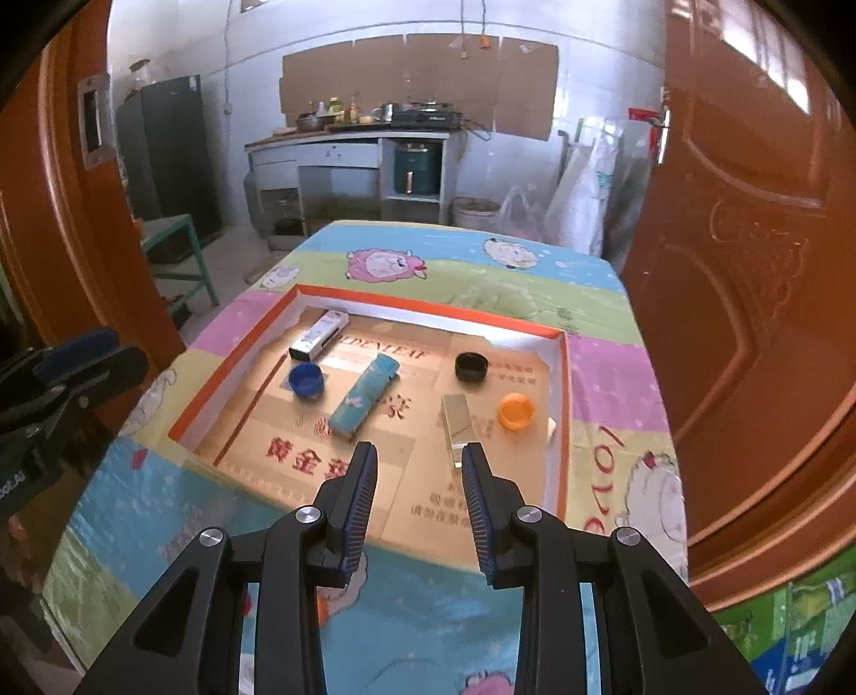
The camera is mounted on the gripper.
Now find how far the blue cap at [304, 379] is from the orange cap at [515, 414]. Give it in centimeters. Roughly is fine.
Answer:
18
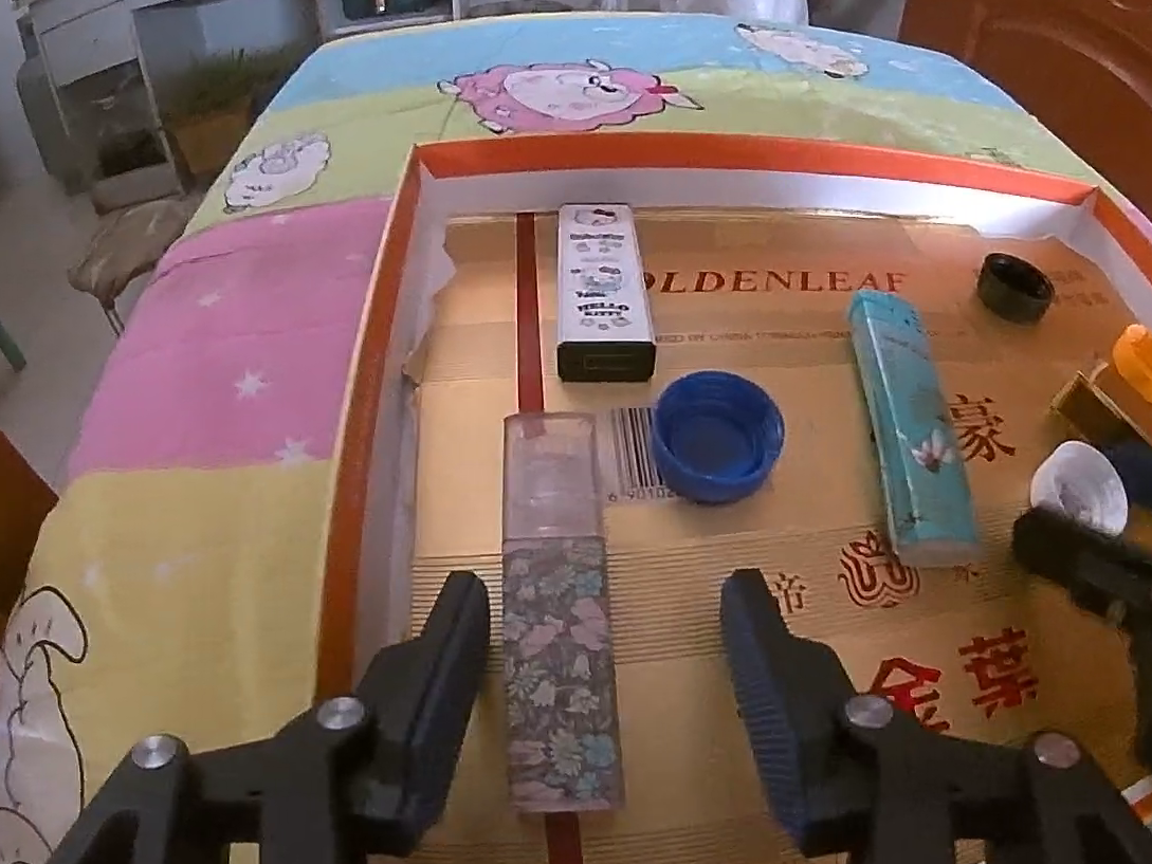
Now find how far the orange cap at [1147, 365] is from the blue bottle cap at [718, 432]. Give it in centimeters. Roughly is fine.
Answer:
17
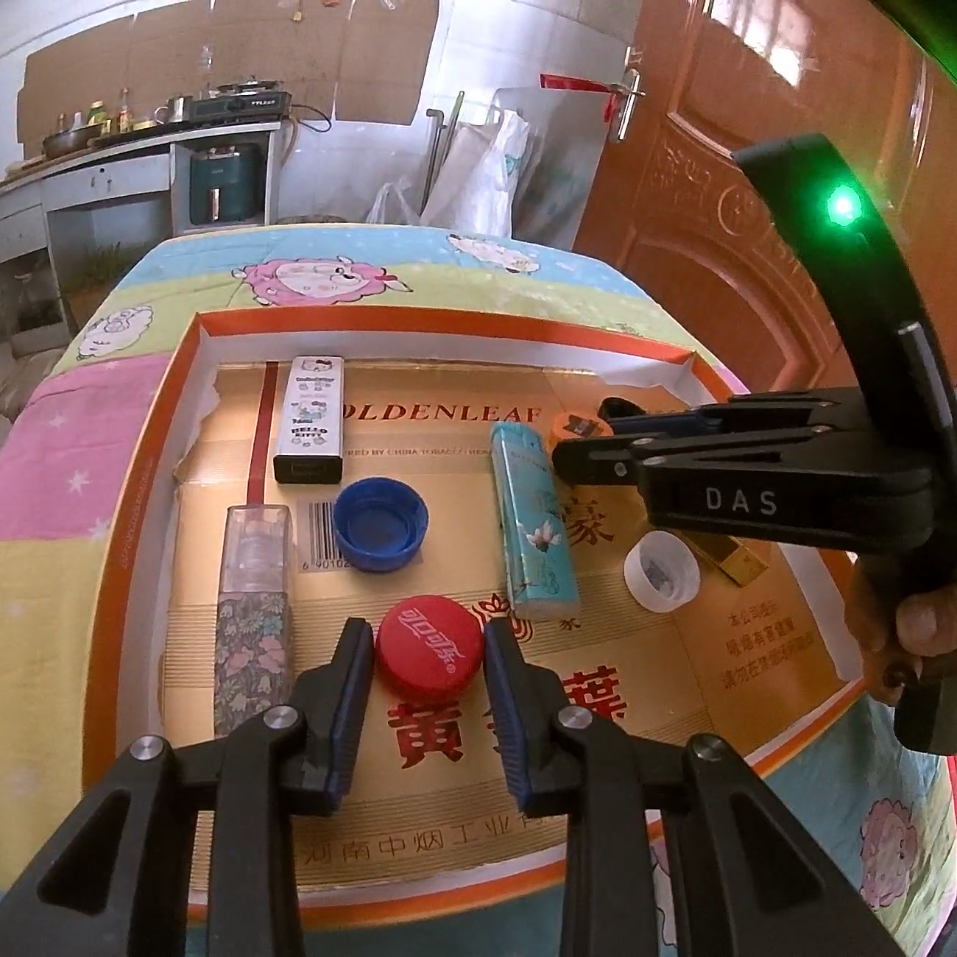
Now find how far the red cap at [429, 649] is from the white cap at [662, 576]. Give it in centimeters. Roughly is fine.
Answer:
10
